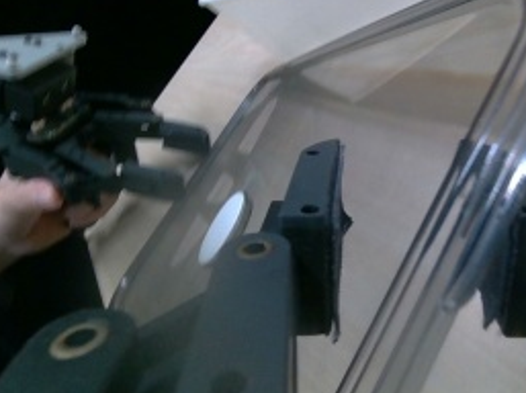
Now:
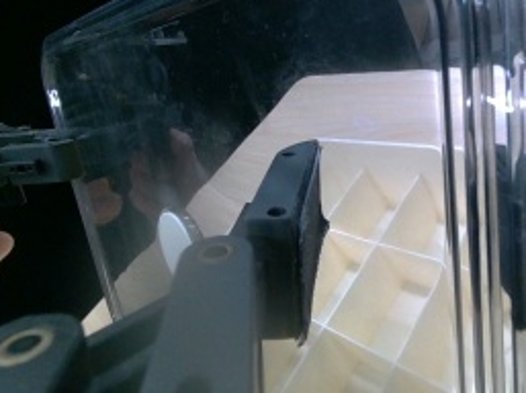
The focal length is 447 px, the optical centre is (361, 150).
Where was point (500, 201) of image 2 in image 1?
moved
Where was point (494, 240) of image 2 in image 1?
moved
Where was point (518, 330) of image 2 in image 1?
moved
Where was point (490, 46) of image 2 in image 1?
moved
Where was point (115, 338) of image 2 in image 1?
on the gripper
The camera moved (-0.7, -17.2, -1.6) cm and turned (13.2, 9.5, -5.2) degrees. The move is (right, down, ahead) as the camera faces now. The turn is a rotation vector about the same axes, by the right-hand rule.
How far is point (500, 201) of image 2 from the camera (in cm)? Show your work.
Same point in image 1: it moved, so can't triangulate
Depth ≈ 7.3 cm
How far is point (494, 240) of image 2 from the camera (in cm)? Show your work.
Same point in image 1: it moved, so can't triangulate
Depth ≈ 7.4 cm
